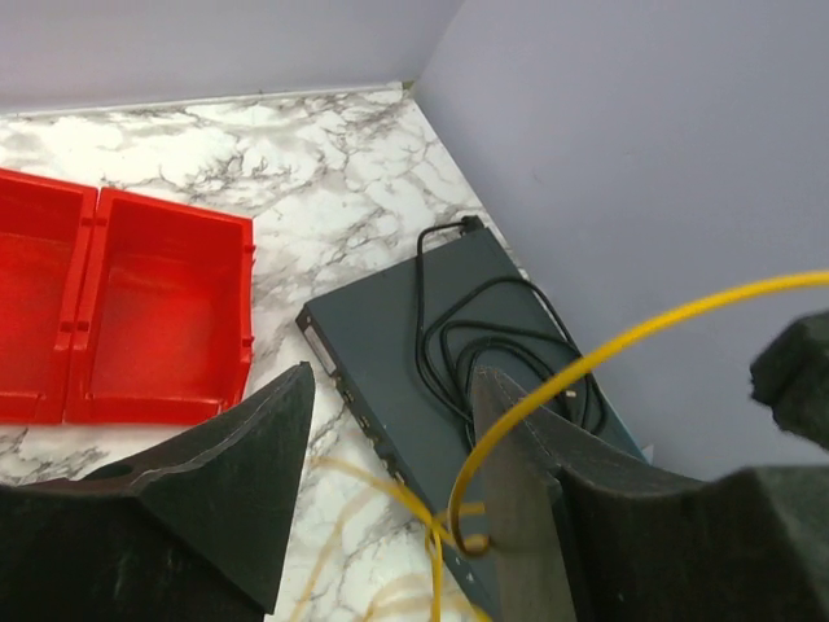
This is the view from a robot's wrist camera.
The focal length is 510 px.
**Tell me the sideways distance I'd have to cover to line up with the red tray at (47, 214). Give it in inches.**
left by 11.6 inches

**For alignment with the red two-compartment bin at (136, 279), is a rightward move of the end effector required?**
no

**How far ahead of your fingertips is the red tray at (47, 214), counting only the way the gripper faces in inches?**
9.6 inches

